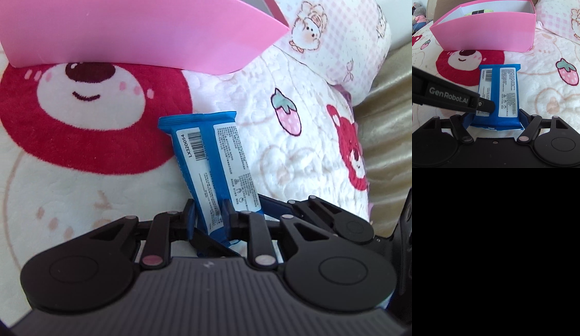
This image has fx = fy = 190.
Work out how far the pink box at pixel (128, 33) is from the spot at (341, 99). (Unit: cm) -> 55.9 cm
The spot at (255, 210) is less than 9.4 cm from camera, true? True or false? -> false
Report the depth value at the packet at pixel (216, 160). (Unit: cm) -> 16.8 cm
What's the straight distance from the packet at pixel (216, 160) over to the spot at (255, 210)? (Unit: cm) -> 6.2 cm
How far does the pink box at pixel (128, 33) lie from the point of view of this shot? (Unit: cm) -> 13.1 cm
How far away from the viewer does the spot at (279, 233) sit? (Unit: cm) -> 8.9 cm
